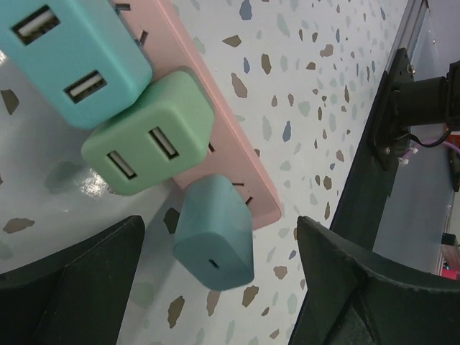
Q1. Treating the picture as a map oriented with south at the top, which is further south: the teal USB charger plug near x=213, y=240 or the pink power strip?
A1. The pink power strip

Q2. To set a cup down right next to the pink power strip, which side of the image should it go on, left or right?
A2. Left

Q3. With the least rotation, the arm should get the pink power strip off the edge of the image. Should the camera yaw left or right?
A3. Right

